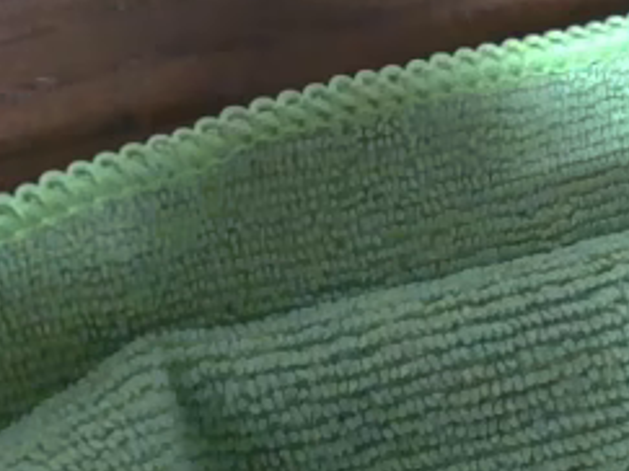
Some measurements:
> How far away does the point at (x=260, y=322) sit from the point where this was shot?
0.089 m.
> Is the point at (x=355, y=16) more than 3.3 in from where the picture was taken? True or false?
True.
